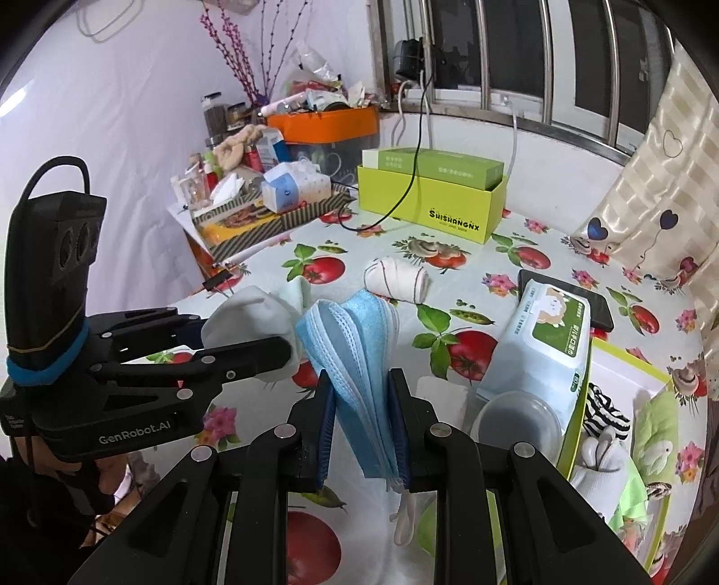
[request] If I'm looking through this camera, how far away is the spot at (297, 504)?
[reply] About 17.5 centimetres.
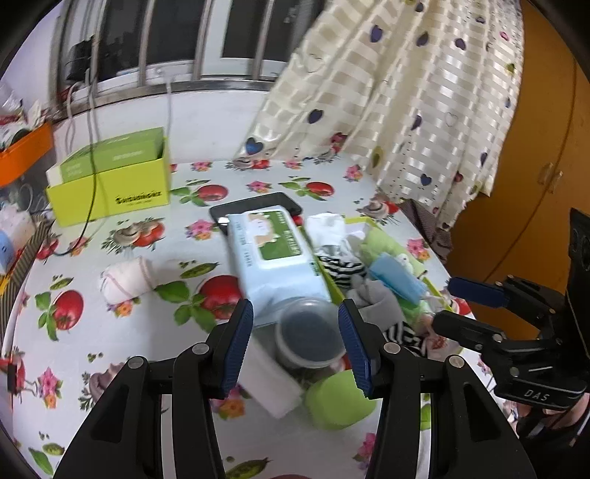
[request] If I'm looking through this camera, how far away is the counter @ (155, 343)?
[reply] About 20.8 centimetres.
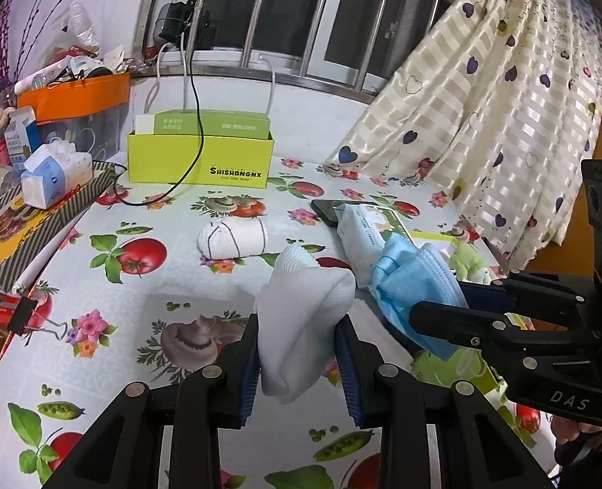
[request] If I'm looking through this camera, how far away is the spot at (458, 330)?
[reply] About 11.6 centimetres.
